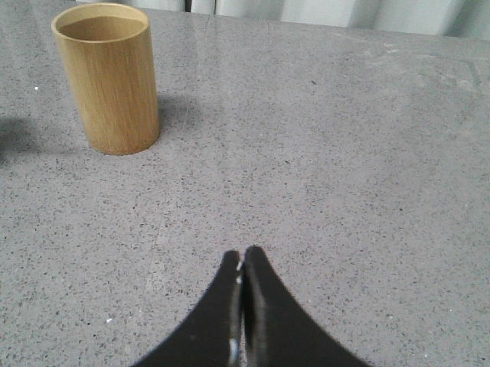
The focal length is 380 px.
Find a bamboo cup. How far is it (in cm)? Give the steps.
Location: (126, 89)
Opposite edges: (72, 90), (152, 64)
Span in pixels = √((152 − 72)² + (90 − 64)²) = 84 px
Actual span ≈ 7.7 cm
Distance = focal length × actual span / span in pixels = 380 × 7.7 / 84 = 34.8 cm
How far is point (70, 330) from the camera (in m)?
0.276
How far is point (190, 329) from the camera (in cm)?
7.3
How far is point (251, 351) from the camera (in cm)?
9.4
